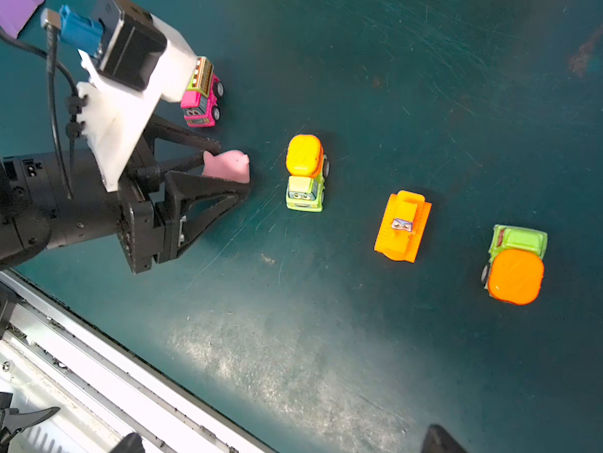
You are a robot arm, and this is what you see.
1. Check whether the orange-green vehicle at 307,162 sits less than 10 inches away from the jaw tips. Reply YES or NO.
YES
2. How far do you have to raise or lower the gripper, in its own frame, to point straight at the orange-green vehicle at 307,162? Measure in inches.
up 1.2 inches
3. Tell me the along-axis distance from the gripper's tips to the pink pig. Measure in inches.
around 8.9 inches
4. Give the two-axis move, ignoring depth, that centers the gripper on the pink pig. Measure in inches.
left 1.5 inches and up 0.8 inches
